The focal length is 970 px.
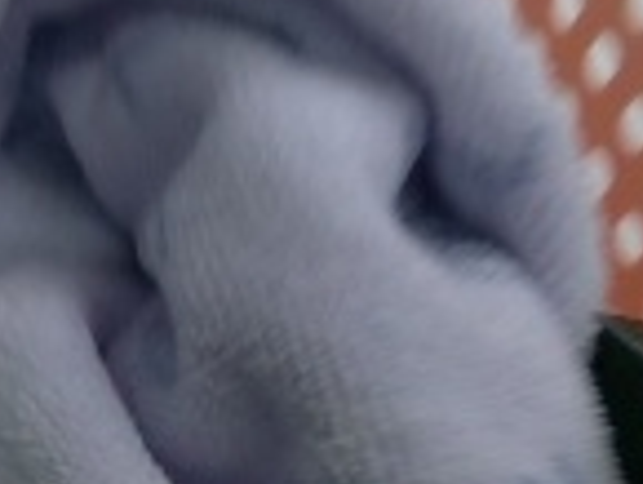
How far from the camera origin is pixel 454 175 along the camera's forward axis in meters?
0.102

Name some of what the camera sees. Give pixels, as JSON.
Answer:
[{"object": "towel", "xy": [228, 339]}]

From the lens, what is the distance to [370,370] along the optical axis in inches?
3.29

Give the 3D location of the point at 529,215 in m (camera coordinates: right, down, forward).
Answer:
(0.020, -0.002, 0.101)

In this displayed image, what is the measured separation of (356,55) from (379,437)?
0.129 feet

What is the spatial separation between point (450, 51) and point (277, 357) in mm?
35

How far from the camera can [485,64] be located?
100 mm

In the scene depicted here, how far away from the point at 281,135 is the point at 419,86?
0.016 m

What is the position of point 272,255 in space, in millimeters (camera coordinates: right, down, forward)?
(-5, 1, 88)

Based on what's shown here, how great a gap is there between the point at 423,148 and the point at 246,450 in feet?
0.119

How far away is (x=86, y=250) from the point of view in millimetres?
107

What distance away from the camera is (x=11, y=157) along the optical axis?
0.113 metres

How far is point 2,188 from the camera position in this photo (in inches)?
4.35

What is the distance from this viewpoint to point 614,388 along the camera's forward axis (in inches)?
3.85

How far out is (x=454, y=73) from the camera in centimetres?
9.9
